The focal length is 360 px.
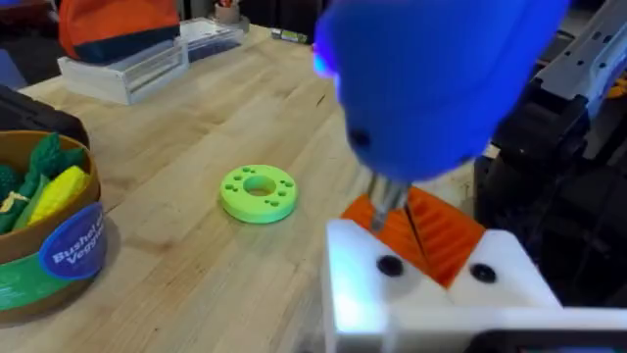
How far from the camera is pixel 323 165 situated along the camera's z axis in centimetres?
49.5

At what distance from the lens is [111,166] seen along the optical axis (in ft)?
1.441

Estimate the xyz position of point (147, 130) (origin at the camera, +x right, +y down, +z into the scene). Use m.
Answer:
(-0.233, -0.070, 0.510)

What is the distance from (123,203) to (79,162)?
0.110 m

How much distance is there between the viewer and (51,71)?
244.6 centimetres

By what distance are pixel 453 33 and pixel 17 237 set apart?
27.6 cm

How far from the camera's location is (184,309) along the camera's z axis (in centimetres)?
30.2

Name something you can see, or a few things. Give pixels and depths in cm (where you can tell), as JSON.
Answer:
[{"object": "white holder", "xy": [431, 288]}, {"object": "clear box", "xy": [138, 61]}, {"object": "bucket", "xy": [54, 249], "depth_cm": 25.2}, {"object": "flat green ring-shaped disc", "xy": [257, 192]}]

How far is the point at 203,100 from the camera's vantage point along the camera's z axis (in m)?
0.602

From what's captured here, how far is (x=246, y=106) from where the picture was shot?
60.5 centimetres

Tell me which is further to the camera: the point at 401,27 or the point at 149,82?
the point at 149,82

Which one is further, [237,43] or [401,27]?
[237,43]

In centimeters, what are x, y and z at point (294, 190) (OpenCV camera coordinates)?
(-1.9, 1.2, 41.3)

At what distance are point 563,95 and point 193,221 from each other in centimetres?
40.8

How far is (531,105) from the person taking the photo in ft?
1.228

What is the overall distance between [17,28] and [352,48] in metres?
4.012

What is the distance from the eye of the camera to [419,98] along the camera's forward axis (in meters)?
0.070

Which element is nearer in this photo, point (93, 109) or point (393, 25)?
point (393, 25)
